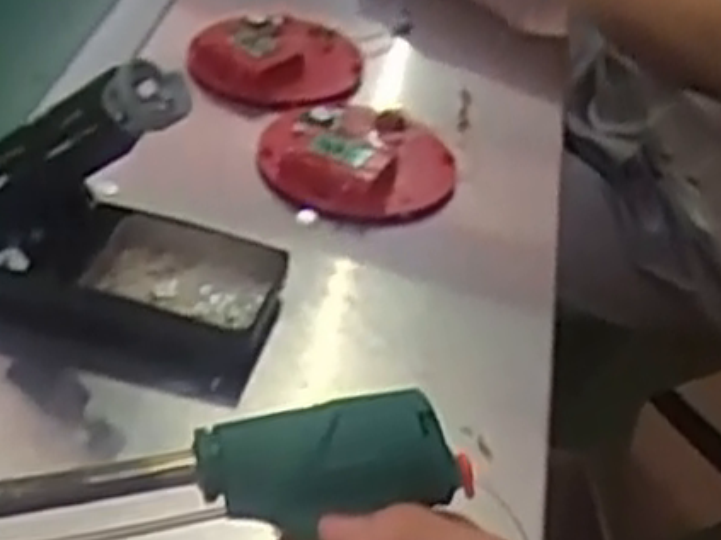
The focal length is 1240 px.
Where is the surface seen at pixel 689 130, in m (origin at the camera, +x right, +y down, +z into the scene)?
(0.257, -0.110, 0.996)

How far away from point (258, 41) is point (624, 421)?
21.42 inches

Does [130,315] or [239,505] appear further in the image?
[130,315]

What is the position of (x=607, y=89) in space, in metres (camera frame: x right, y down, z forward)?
(0.218, -0.160, 1.118)

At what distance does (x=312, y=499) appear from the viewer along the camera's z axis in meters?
0.438

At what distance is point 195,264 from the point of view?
0.646 m

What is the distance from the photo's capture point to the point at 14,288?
630mm

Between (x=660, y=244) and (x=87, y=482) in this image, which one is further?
(x=660, y=244)

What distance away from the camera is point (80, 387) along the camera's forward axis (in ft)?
2.102

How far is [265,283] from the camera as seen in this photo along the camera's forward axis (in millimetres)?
645

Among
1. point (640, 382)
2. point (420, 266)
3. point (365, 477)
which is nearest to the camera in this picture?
point (365, 477)

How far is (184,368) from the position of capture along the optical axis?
629 mm

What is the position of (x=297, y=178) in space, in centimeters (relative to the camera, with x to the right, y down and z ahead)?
(-3.7, -5.5, 73.6)

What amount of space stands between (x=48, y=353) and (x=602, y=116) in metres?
0.643

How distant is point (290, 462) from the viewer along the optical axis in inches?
17.31

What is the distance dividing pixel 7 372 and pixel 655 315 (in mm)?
653

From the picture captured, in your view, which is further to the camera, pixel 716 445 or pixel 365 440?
pixel 716 445

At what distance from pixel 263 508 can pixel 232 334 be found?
18.5 centimetres

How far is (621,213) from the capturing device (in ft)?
3.317

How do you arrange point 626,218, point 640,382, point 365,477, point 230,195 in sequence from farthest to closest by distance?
1. point 640,382
2. point 626,218
3. point 230,195
4. point 365,477

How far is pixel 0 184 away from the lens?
2.036 ft

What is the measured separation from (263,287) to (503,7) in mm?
489

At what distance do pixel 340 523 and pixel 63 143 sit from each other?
10.55 inches
